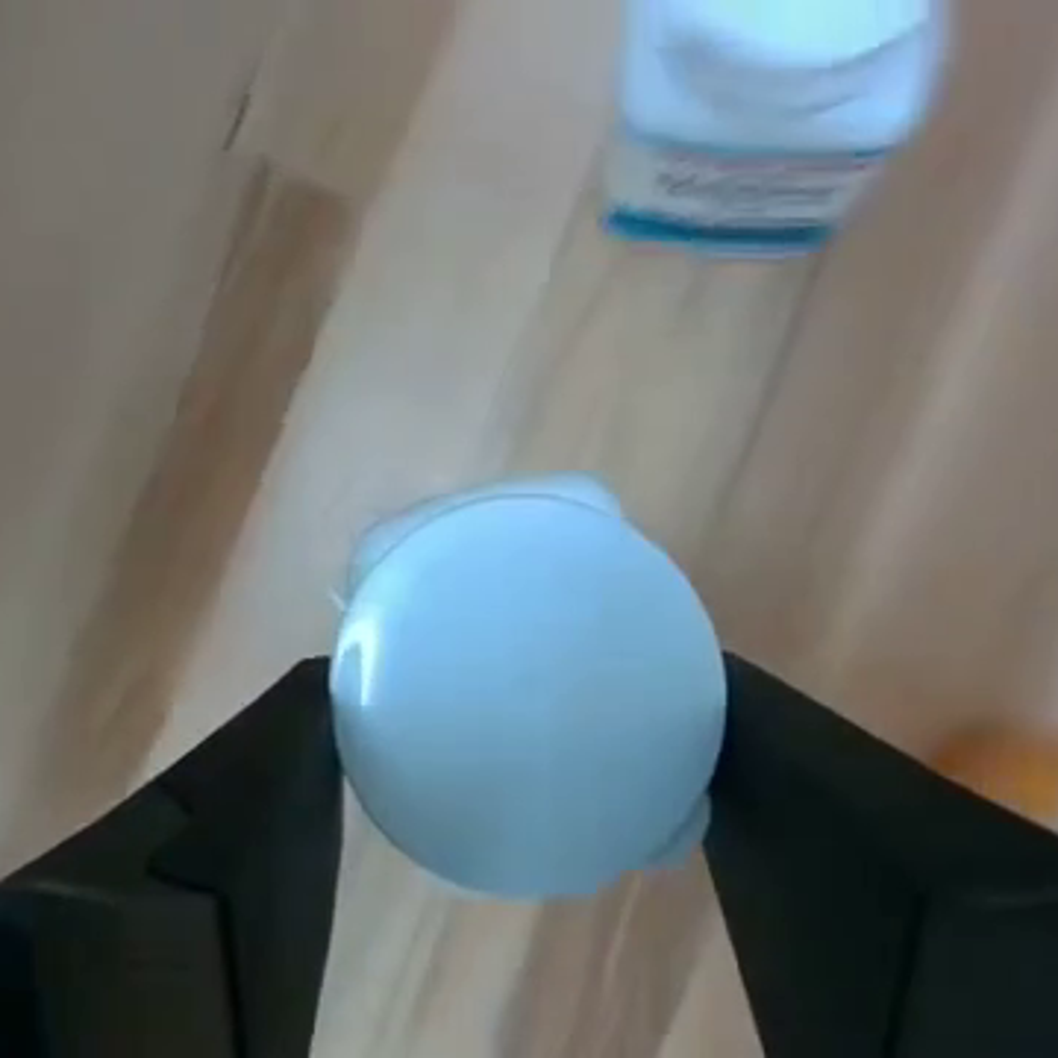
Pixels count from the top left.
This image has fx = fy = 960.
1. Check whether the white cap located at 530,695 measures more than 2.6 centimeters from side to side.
yep
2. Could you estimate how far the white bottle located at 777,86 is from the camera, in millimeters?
The camera is 137 millimeters from the white bottle located at 777,86.
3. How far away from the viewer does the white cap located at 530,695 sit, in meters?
Maybe 0.094 meters.
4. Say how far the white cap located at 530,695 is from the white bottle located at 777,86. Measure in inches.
4.0 inches or so.
